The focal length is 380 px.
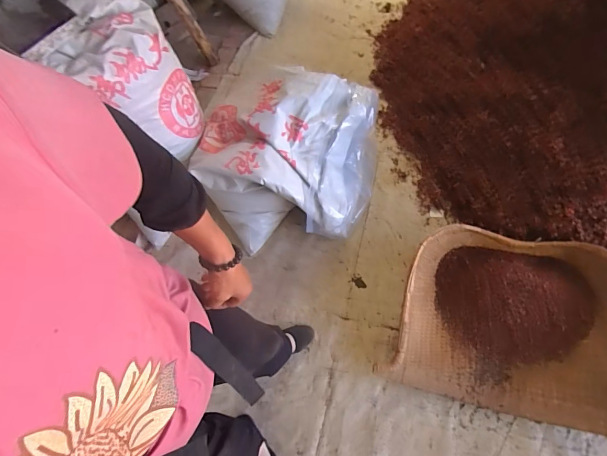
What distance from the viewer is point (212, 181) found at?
4.708 feet

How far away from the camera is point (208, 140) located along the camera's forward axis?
4.985 ft

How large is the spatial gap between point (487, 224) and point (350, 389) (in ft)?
2.578

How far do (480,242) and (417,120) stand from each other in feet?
2.238

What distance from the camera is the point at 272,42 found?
226.4cm

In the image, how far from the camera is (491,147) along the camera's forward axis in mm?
1427

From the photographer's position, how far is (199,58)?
7.028 ft

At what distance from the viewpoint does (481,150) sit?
145.4 centimetres

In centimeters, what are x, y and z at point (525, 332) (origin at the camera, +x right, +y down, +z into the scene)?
(73.8, 34.6, 118.2)

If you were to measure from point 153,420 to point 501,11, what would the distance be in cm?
189.4

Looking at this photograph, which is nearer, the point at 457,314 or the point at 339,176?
the point at 457,314

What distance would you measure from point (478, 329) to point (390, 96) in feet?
3.886

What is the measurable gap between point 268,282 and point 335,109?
2.381 feet

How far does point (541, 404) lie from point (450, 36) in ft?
5.280

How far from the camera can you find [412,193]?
5.135 feet

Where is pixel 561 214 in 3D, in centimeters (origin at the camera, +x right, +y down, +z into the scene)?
(88.3, -4.8, 120.2)

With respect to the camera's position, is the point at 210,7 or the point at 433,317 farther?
the point at 210,7

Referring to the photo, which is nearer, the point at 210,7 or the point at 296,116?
the point at 296,116

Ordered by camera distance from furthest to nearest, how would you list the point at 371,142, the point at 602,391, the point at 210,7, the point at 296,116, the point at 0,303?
the point at 210,7 > the point at 371,142 > the point at 296,116 > the point at 602,391 > the point at 0,303

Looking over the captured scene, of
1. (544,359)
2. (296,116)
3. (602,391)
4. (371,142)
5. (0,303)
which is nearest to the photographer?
(0,303)

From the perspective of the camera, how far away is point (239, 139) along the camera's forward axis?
1464 millimetres

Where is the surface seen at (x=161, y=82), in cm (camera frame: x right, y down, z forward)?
(-46.5, -48.4, 130.2)

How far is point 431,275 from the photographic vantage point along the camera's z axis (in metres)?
1.320
